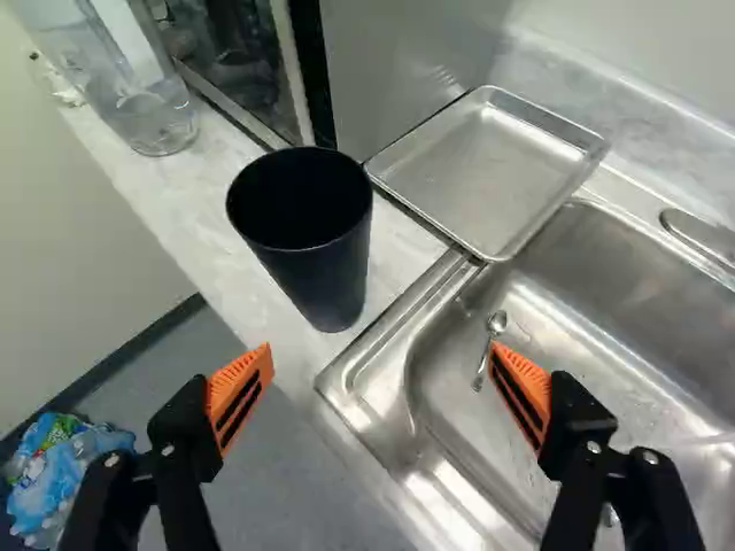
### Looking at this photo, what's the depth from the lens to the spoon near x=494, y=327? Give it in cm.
51.4 centimetres

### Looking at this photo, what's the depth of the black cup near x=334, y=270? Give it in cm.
17.6 centimetres

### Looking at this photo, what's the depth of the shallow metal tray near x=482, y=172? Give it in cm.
40.8 centimetres

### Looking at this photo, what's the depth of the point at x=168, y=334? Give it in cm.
107.6 centimetres

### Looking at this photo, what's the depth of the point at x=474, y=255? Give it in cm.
32.5 centimetres

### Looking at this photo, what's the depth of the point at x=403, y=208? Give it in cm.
37.6 centimetres

